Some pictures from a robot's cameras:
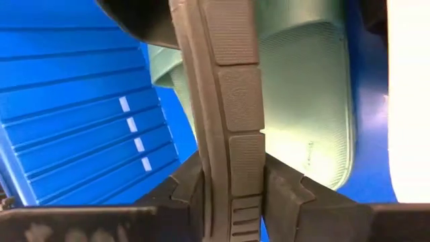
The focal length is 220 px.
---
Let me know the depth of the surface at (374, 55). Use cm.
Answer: ~15.7 centimetres
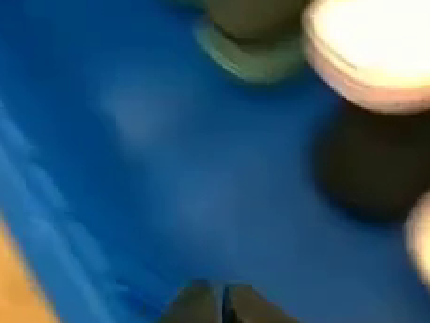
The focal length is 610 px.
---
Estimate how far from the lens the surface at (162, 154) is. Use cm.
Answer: ~45.2 centimetres
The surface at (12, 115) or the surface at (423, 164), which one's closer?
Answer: The surface at (12, 115)
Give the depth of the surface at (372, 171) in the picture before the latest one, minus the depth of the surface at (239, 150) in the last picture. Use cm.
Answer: -25.3 centimetres
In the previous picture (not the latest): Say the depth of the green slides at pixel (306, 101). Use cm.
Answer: ~17.6 centimetres
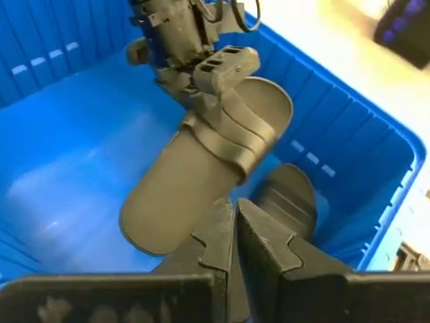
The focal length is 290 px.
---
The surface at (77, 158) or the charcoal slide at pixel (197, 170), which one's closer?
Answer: The charcoal slide at pixel (197, 170)
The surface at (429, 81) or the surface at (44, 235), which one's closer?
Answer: The surface at (44, 235)
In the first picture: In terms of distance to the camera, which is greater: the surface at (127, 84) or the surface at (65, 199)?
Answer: The surface at (127, 84)
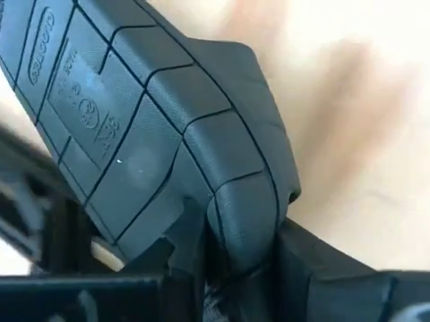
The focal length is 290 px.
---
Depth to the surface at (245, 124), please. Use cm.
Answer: ~9.3 centimetres
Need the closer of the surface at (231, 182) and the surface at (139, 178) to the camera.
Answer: The surface at (231, 182)
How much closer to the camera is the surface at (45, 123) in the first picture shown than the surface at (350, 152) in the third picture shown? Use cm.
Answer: 17.2 centimetres
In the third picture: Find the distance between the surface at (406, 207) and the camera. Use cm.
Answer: ~29.6 centimetres
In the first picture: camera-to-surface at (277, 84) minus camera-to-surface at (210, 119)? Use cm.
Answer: ~11.1 centimetres
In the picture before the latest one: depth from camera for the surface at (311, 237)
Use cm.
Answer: ~41.8 centimetres
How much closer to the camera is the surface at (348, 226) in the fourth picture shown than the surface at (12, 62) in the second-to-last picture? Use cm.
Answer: 30.2 centimetres
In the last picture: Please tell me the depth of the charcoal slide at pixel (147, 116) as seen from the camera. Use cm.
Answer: ~9.6 centimetres
